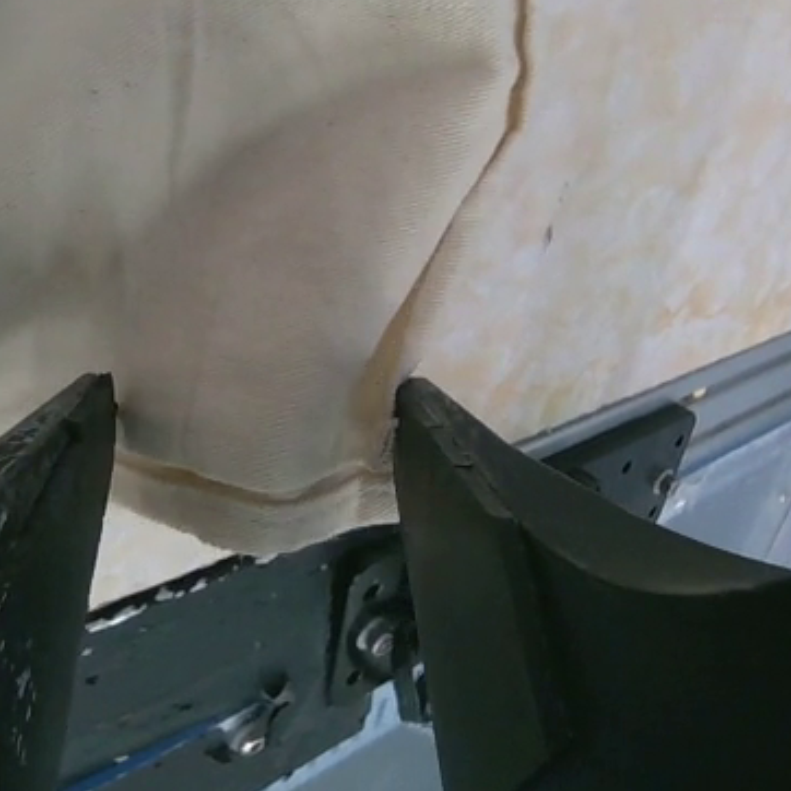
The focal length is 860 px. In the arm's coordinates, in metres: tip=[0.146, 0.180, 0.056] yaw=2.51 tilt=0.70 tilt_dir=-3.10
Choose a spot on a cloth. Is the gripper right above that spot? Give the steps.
Cloth: pixel (256, 84)
Where the gripper would land: (183, 338)
Error right in the picture ≈ 0.028 m
Error up in the picture ≈ 0.044 m
Picture right, in the arm's axes = (cos(yaw), sin(yaw)) = (cos(2.51), sin(2.51)) = (-0.807, 0.590)
Picture up, in the arm's axes = (-sin(yaw), cos(yaw)) = (-0.590, -0.807)
Move = error right × picture right + error up × picture up = 0.028 × (-0.807, 0.590) + 0.044 × (-0.590, -0.807) = (-0.049, -0.019) m
Goal = tip + move = (0.146, 0.180) + (-0.049, -0.019) = (0.097, 0.161) m
Length of the move = √((-0.049)² + (-0.019)²) = 0.053 m
Lined up (within 0.02 m)? 0.053 ≥ 0.02, so no
